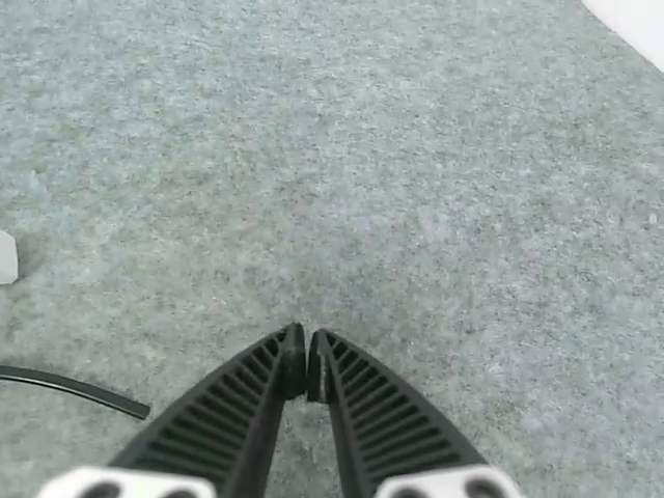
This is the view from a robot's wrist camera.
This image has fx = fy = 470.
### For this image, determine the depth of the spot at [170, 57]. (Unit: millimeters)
Around 281 millimeters.

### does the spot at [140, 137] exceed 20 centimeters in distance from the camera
Yes.

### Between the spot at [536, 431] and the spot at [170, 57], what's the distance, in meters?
Around 0.275 meters.

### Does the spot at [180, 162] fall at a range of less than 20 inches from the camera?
Yes.

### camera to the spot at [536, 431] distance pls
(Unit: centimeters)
Around 18.4 centimeters.

